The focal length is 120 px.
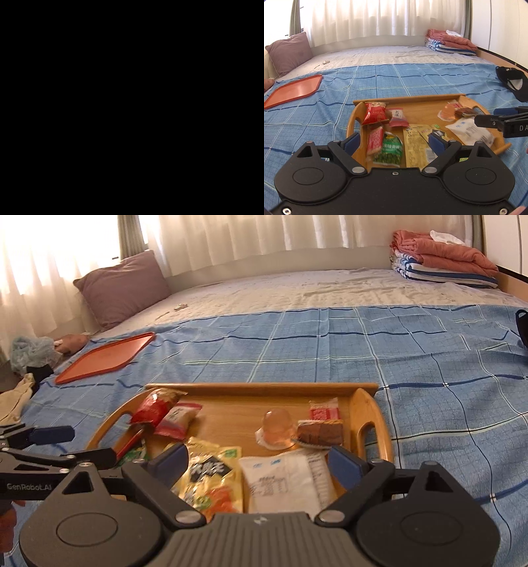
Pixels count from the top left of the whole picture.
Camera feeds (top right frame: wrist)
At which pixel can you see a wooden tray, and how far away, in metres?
(422, 99), 0.372 metres

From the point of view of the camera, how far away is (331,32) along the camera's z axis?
1.19 m

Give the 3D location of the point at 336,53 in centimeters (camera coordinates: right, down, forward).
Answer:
(-68.4, -59.6, 123.3)

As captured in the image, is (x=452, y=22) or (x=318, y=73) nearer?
(x=318, y=73)

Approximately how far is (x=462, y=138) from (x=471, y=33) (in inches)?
66.22

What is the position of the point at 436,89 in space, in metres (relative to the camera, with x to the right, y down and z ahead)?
(0.158, -0.058, 0.463)

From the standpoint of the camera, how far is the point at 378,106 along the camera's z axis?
0.29 meters

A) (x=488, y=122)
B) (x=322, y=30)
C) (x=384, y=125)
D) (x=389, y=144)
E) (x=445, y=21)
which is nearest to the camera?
(x=488, y=122)

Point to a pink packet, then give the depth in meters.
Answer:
[397, 116], 0.283 meters

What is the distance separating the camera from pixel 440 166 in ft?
0.20

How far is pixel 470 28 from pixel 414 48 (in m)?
0.93

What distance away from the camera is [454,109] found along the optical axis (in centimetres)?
30.3

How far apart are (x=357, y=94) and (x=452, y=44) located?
3.954 ft

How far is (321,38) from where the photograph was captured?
1195 millimetres

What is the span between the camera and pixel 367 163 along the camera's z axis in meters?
0.20

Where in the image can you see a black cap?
(513, 83)

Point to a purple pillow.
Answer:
(288, 53)

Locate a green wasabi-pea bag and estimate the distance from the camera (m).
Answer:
[390,149], 0.213 m

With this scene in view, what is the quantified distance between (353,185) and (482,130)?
284 mm

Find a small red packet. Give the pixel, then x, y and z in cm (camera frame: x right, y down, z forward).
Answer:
(375, 140), at (-3.9, 7.1, 23.1)

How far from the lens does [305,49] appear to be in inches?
42.32

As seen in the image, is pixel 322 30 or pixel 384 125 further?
pixel 322 30

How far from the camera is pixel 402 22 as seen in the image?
4.158ft
